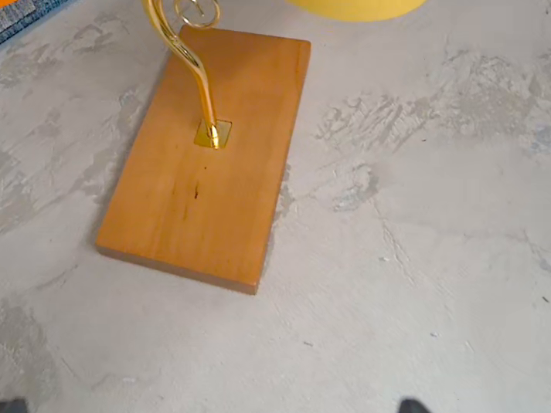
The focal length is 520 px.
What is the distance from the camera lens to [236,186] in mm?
387

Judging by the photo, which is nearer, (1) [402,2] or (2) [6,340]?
(1) [402,2]

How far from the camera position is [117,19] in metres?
0.495

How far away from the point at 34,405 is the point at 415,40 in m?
0.410

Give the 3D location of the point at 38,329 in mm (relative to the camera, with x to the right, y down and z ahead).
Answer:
(-169, 80, 361)

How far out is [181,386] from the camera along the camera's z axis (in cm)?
34.6

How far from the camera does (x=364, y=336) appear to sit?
36.2 cm

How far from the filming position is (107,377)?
13.69 inches

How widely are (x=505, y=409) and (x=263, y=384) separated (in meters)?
0.142

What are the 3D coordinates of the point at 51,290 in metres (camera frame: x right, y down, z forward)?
(-0.166, 0.057, 0.373)

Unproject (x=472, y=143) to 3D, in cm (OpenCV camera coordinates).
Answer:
(15.0, -4.9, 42.8)

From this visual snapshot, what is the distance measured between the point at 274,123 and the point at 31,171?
8.18 inches

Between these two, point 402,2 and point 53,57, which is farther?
point 53,57

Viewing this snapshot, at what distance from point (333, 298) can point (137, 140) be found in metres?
0.186

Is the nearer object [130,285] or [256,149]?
[130,285]

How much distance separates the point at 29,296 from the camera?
0.371 m

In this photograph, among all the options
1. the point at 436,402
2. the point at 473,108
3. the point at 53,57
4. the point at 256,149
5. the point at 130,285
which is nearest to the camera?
the point at 436,402

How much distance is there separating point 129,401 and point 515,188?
30.6 centimetres

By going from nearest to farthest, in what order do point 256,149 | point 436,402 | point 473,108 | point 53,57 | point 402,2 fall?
point 402,2, point 436,402, point 256,149, point 473,108, point 53,57

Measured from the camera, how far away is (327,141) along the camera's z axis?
429 mm

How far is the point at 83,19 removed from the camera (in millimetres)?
496

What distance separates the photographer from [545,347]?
36.2 cm

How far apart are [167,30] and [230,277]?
0.520ft
